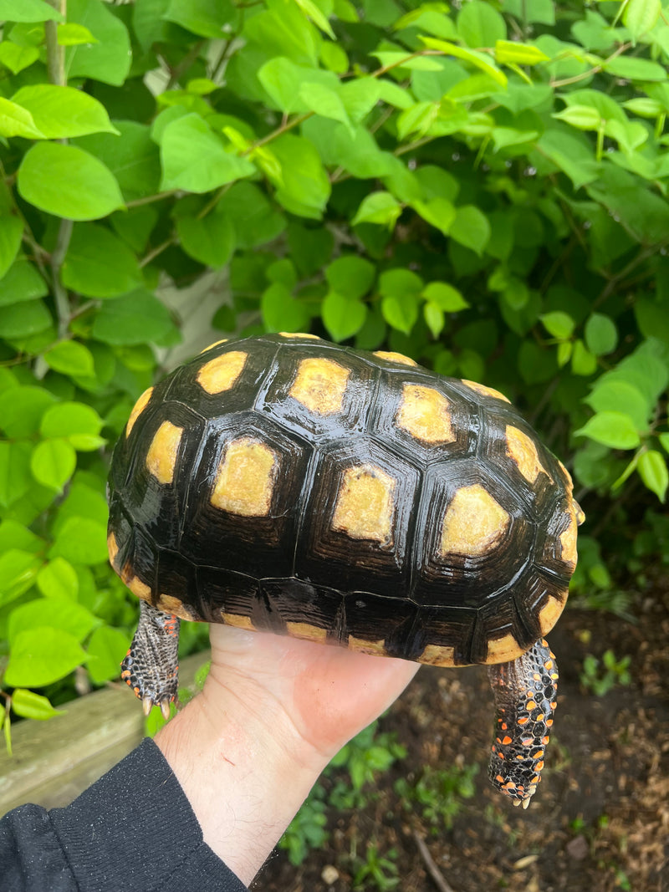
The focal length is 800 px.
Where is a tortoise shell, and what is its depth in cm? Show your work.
Pixel: (341, 502)
Opposite edges: (116, 456), (573, 553)
Apparent size = sqrt((573 - 116)**2 + (553 - 456)**2) = 467 px
Actual size ~ 22.0 cm
Depth = focal length * actual size / apparent size = 800 * 22.0 / 467 = 37.7 cm
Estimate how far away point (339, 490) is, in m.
0.36
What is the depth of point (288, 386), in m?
0.38
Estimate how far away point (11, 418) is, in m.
0.42
